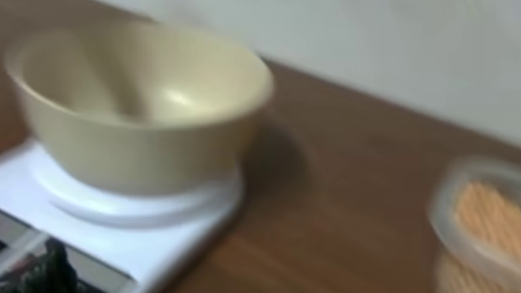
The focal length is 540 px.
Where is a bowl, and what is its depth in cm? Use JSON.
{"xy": [144, 93], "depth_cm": 43.2}
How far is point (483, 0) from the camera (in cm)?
57.4
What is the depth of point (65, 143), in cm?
30.8
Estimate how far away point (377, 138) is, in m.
0.56
